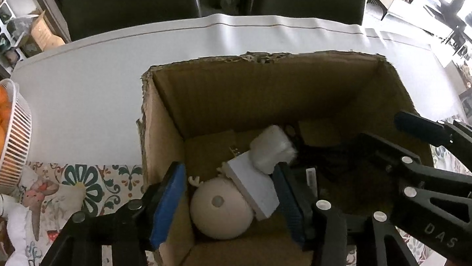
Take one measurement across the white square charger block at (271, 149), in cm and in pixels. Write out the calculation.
True size ≈ 5.0 cm
Opposite edges: (251, 162), (289, 138)
Size in pixels = √((289 − 251)² + (162 − 138)²) = 45 px
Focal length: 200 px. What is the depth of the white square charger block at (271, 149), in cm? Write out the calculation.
Depth = focal length × true size / size in pixels = 200 × 5.0 / 45 = 22.2 cm
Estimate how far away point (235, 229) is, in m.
0.189
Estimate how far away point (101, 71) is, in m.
0.328
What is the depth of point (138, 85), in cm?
31.4
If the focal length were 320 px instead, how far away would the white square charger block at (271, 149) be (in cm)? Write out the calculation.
Depth = focal length × true size / size in pixels = 320 × 5.0 / 45 = 35.6 cm
